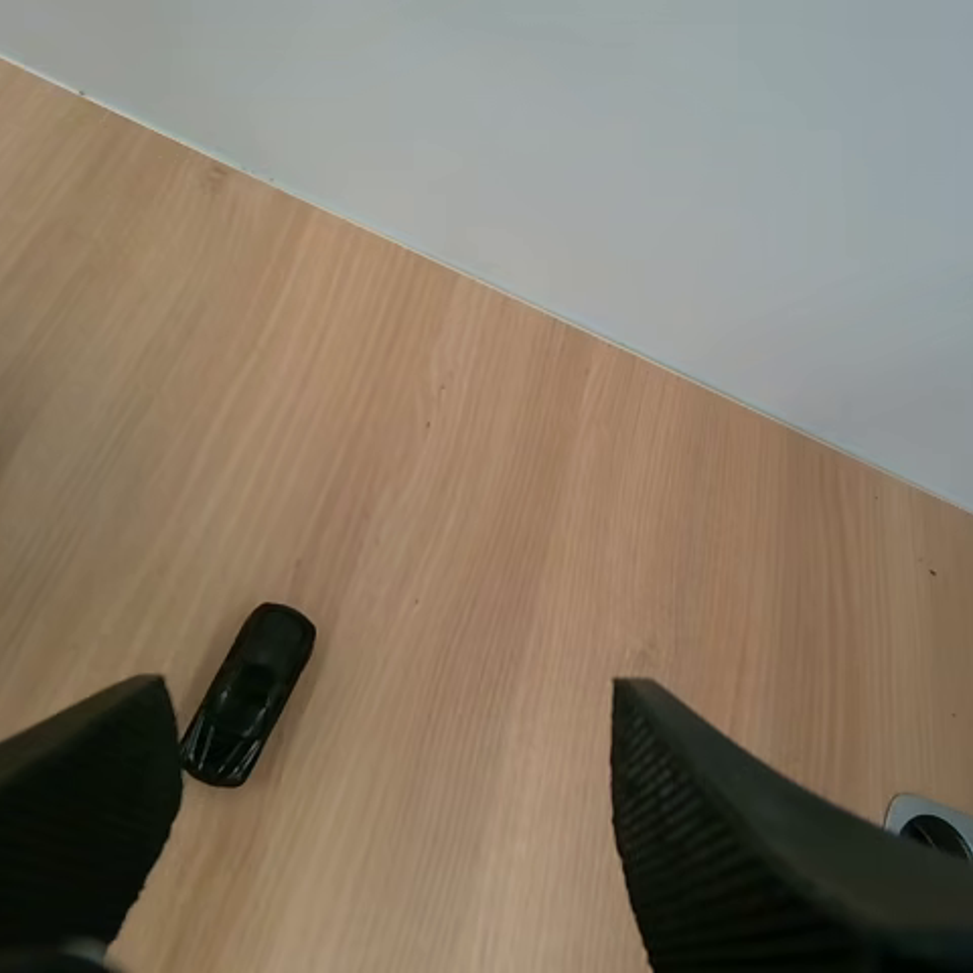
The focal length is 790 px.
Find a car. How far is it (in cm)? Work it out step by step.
Location: (250, 694)
Edges: (203, 781), (292, 608)
Size in the image = √((292 − 203)² + (781 − 608)²) = 195 px
Actual size ≈ 6.8 cm
Distance = focal length × actual size / size in the image = 790 × 6.8 / 195 = 27.5 cm
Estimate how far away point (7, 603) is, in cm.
28.4
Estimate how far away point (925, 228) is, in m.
0.34
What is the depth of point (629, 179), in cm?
35.0
